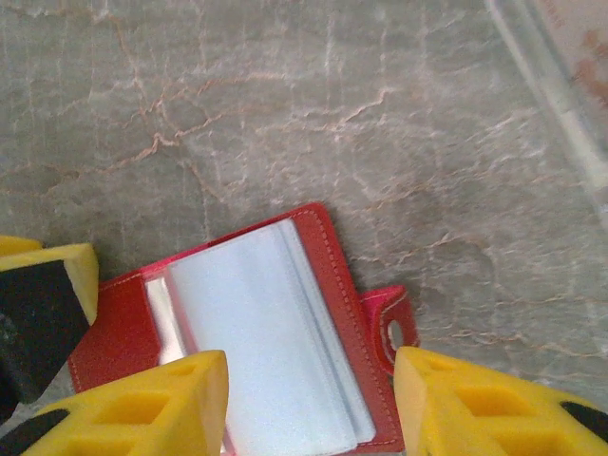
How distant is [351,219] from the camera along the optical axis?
5.89 inches

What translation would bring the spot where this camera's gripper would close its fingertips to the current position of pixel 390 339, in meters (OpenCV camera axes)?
(0.030, 0.007, 0.044)

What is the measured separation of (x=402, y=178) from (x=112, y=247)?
150mm

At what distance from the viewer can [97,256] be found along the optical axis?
19.7 cm

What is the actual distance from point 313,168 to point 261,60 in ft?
0.165

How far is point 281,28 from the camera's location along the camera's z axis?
149mm

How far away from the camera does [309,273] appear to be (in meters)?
0.150

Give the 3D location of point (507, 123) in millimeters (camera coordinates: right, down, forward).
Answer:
(69, -35, 127)

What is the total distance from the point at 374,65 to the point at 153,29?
0.342 ft

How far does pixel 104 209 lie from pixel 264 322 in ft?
0.345

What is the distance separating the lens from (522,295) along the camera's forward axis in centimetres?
13.3

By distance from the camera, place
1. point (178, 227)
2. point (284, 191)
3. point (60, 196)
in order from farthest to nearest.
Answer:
point (60, 196) > point (178, 227) > point (284, 191)

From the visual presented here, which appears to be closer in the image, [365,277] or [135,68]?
[365,277]

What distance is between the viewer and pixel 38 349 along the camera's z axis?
147 mm

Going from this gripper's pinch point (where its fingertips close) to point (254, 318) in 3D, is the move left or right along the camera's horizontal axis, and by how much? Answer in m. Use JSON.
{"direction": "left", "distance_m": 0.023}

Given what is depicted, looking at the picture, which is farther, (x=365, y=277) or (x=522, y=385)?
(x=365, y=277)

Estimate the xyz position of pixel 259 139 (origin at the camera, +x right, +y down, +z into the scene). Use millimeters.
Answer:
(-20, -36, 158)

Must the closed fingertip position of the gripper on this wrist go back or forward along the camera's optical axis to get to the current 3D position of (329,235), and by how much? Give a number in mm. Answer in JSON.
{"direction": "forward", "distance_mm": 55}

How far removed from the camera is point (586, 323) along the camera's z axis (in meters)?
0.127

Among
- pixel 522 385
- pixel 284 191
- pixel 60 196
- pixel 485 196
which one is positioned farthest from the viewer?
pixel 60 196

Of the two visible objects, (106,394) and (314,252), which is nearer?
(106,394)

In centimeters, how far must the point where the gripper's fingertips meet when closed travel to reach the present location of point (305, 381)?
7.0

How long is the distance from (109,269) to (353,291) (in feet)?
0.432

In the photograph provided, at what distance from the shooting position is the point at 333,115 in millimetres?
147

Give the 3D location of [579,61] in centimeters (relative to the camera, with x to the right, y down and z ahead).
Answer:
(8.3, -5.0, 11.2)

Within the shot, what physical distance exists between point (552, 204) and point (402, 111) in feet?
0.201

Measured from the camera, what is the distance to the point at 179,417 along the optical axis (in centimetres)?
6.2
